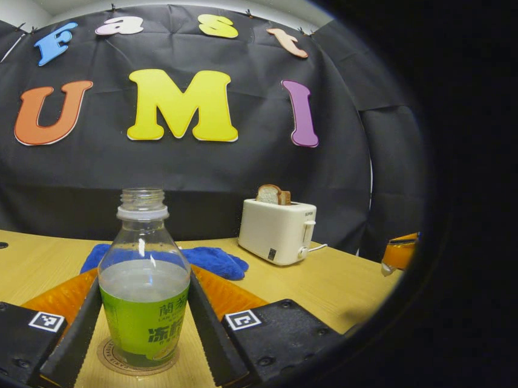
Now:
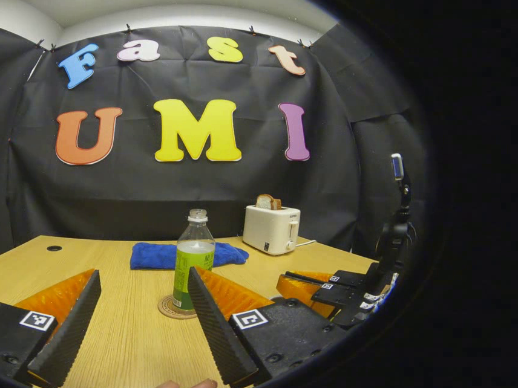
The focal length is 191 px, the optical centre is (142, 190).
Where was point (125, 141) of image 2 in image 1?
[93, 116]
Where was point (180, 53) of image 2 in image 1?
[166, 27]
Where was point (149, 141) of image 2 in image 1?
[121, 116]
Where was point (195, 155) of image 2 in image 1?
[178, 133]
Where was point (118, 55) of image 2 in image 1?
[97, 30]
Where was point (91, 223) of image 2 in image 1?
[48, 217]
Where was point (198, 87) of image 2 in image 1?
[184, 58]
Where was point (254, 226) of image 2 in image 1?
[255, 226]
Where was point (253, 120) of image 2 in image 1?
[252, 96]
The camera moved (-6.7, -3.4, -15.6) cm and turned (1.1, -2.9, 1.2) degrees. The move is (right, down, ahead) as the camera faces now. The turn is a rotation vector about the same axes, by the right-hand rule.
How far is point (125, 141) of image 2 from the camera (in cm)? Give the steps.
Match in image 1: (93, 116)
Lens distortion: too large to triangulate
Estimated depth ≈ 69.7 cm
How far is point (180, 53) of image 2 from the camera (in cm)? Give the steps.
Match in image 1: (166, 27)
Lens distortion: too large to triangulate
Estimated depth ≈ 67.1 cm
